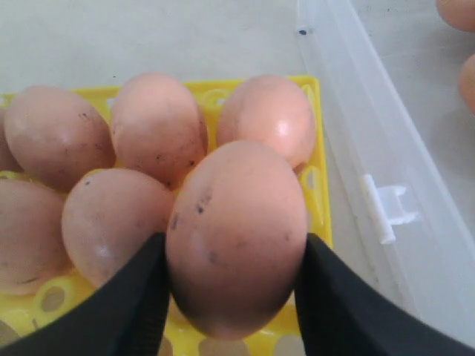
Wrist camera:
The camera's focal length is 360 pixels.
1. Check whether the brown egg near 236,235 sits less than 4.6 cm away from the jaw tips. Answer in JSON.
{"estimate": true}
